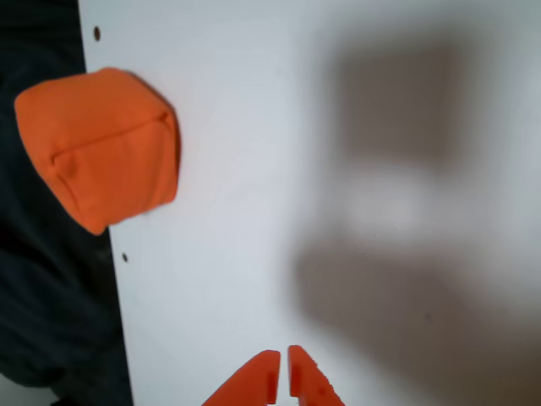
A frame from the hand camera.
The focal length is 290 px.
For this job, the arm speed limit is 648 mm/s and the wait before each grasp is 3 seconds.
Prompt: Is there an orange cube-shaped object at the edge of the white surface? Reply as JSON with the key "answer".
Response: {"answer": "yes"}

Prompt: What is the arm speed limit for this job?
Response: 648 mm/s

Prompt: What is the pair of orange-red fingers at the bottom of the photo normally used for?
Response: They are normally used to grasp and pick up objects.

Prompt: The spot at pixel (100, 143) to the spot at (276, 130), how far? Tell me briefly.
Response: Straight line: 7.6 centimetres.

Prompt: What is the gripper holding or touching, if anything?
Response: Nothing

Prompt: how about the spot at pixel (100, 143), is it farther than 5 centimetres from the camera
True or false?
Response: true

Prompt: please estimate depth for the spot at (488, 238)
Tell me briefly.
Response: About 8.3 centimetres.

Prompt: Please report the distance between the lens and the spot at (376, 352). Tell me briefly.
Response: Estimated at 11.5 centimetres.

